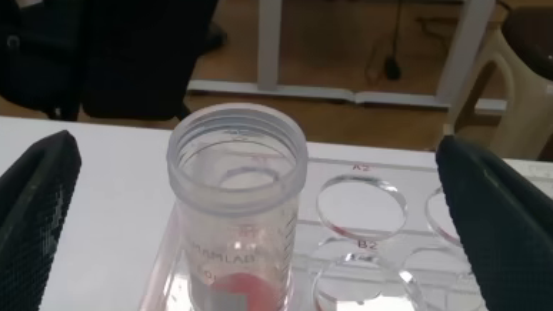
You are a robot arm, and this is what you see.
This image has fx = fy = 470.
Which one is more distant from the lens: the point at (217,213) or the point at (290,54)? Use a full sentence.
In this photo, of the point at (217,213) and the point at (290,54), the more distant one is the point at (290,54).
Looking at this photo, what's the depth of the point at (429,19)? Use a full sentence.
In camera coordinates, the point at (429,19) has a depth of 2160 mm.
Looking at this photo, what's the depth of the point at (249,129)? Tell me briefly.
The point at (249,129) is at a depth of 103 mm.
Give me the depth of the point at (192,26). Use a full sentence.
In camera coordinates, the point at (192,26) has a depth of 808 mm.
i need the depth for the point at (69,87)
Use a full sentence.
Measured from the camera, the point at (69,87) is 778 mm away.
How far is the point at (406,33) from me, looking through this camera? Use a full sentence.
The z-distance from the camera to the point at (406,33) is 2044 mm.
